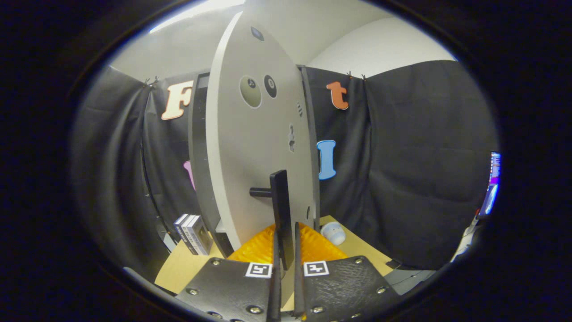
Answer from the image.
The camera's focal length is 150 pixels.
viewer distance to the point at (356, 154)	100.5 centimeters
viewer distance to the point at (359, 177)	107.2 centimeters
viewer distance to the point at (182, 116)	68.1 centimeters
viewer distance to the point at (330, 81)	89.3 centimeters
viewer distance to the point at (404, 200)	80.4 centimeters
viewer distance to the point at (392, 243)	85.0 centimeters
depth at the point at (348, 85)	93.4 centimeters
